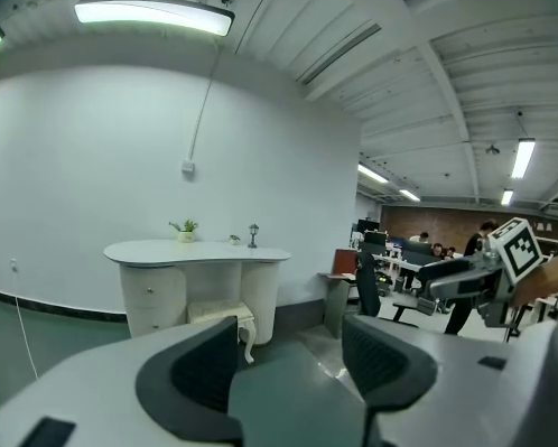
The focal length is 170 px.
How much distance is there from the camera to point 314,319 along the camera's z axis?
6.703 feet

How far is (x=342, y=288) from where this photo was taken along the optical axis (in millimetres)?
1837

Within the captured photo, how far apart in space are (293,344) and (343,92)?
2.897 m

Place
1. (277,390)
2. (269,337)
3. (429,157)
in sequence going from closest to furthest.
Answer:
1. (277,390)
2. (269,337)
3. (429,157)

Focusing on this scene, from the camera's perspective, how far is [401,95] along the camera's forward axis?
1.498 m

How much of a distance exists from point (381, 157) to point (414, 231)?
3861 millimetres

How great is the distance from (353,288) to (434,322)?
2.050 meters

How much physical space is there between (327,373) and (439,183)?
5.506 m

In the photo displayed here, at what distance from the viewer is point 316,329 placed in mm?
1931

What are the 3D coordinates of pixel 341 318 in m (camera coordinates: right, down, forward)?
(0.731, 1.141, 1.754)

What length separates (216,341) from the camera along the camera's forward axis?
0.073 meters

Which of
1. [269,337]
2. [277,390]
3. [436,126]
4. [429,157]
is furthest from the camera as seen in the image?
[429,157]

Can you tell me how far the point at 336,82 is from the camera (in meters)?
1.383

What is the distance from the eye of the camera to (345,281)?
5.956ft

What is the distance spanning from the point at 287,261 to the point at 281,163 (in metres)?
1.065

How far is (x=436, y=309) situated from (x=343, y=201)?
303.8 centimetres

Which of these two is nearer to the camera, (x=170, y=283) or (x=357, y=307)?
(x=170, y=283)

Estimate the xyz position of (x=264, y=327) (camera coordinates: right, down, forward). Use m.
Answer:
(-0.125, 0.835, 1.219)

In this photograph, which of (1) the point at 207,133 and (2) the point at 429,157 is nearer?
(1) the point at 207,133

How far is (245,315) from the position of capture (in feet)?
3.203

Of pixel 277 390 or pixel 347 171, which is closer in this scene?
pixel 277 390

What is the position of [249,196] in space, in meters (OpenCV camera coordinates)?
(-0.282, -0.255, 1.593)

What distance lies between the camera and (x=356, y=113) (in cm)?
214.7
